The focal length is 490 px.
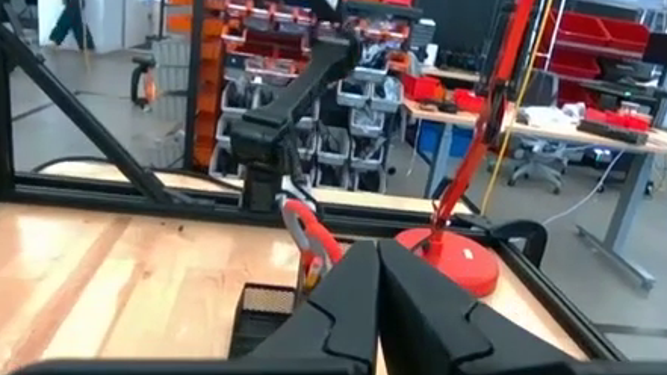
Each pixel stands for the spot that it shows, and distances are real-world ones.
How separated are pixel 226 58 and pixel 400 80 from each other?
846mm

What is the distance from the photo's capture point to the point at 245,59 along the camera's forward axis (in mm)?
2302

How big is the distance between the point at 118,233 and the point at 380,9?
176.9 cm

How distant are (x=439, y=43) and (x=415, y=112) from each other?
219.6 centimetres

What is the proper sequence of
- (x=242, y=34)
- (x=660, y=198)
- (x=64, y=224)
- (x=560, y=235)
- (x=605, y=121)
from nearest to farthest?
(x=64, y=224) < (x=242, y=34) < (x=605, y=121) < (x=560, y=235) < (x=660, y=198)

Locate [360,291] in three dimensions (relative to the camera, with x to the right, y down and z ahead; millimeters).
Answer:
(4, 16, 78)

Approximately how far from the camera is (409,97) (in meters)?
2.46

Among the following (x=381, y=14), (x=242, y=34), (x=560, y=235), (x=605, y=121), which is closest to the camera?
(x=381, y=14)

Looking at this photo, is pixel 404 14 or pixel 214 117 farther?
pixel 214 117

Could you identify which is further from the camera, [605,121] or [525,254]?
[605,121]

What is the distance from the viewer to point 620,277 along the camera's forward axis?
262.6 centimetres

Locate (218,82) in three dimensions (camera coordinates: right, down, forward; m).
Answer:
(-0.567, -0.518, 2.387)

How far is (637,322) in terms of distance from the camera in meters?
2.23

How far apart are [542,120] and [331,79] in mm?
1970

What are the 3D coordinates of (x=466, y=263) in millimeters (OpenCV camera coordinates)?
(173, 99, 642)

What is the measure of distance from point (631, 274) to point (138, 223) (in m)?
2.74

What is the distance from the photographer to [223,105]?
2.38m

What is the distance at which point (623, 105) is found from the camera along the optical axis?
2864 mm

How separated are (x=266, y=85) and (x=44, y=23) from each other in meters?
3.84

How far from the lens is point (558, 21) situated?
13.026 feet

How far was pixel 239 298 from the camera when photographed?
51.9cm

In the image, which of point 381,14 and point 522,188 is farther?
point 522,188

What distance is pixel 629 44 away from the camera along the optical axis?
13.029 ft
